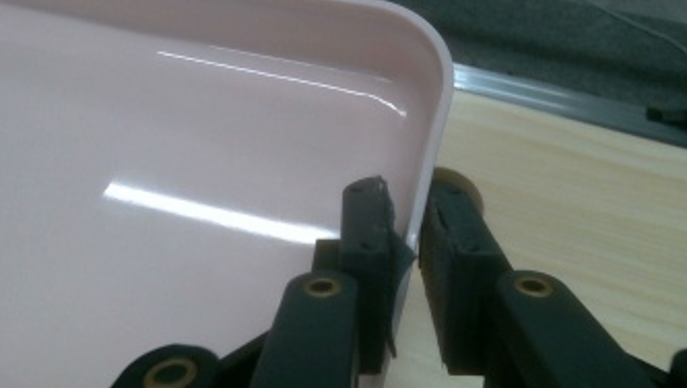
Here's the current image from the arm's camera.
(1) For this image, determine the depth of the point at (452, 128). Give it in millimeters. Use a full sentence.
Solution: The depth of the point at (452, 128) is 276 mm.
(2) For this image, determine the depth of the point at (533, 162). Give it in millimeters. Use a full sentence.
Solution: The depth of the point at (533, 162) is 263 mm.
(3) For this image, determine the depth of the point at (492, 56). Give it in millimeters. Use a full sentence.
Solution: The depth of the point at (492, 56) is 1159 mm.
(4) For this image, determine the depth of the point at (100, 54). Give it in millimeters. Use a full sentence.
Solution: The depth of the point at (100, 54) is 204 mm.
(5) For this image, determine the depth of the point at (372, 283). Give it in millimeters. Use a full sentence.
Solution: The depth of the point at (372, 283) is 76 mm.
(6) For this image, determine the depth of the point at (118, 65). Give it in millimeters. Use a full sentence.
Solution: The depth of the point at (118, 65) is 201 mm.
